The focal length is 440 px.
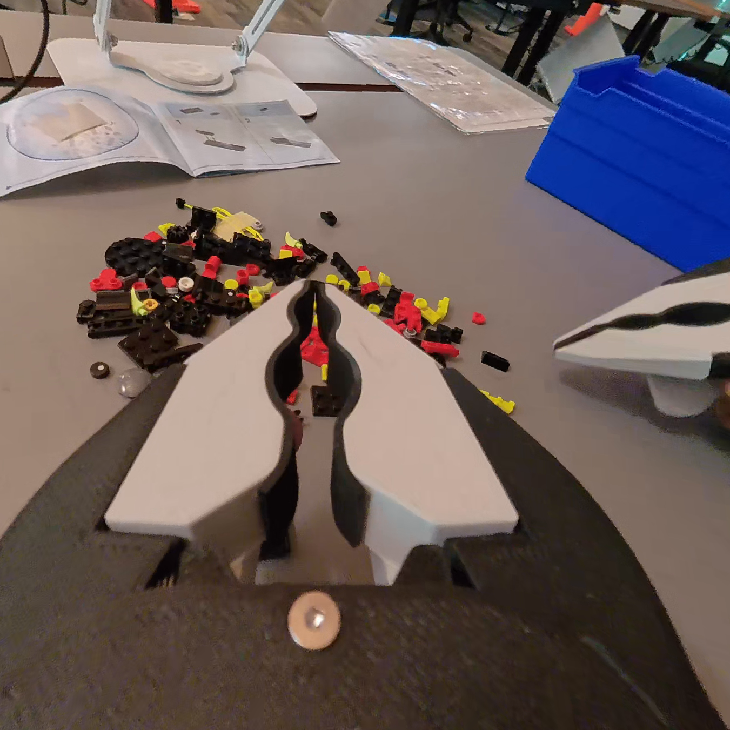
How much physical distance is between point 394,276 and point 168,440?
0.243 metres

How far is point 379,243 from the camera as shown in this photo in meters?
0.319

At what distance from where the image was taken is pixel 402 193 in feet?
1.220

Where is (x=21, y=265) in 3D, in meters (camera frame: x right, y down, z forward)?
(-0.186, -0.055, 0.213)

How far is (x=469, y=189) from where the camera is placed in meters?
0.410

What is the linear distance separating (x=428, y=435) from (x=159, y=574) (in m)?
0.048

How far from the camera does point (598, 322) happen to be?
0.251 metres

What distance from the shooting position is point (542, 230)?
1.307 feet

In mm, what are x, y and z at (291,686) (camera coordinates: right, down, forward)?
(-8, 33, 48)

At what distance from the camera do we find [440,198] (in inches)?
15.13

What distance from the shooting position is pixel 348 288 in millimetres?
268

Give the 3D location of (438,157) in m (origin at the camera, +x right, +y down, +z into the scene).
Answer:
(0.073, -0.215, 0.434)

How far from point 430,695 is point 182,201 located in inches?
11.72

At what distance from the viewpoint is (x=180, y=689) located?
47 millimetres

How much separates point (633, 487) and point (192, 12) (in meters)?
3.366

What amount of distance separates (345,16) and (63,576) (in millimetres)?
2887

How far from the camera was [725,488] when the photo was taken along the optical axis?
0.890ft

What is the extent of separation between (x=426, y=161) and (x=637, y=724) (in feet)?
1.458
